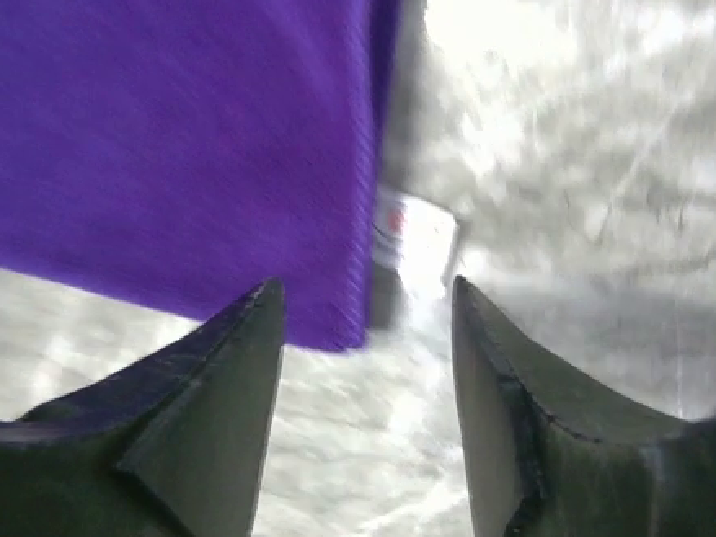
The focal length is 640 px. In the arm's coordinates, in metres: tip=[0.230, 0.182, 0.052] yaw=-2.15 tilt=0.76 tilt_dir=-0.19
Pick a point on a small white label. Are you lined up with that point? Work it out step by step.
Small white label: at (408, 227)
Spot straight below the gripper: (430, 250)
Error right in the image ≈ -0.007 m
Error up in the image ≈ 0.006 m
Image right, in the arm's axes = (cos(yaw), sin(yaw)) = (cos(-2.15), sin(-2.15)) = (-0.547, -0.837)
Image up, in the arm's axes = (-sin(yaw), cos(yaw)) = (0.837, -0.547)
Move = error right × image right + error up × image up = -0.007 × (-0.547, -0.837) + 0.006 × (0.837, -0.547) = (0.009, 0.003) m
New position = tip + move = (0.230, 0.182) + (0.009, 0.003) = (0.239, 0.185) m
Length of the move = √(0.009² + 0.003²) = 0.009 m
Lined up (within 0.02 m)? 0.009 < 0.02, so yes
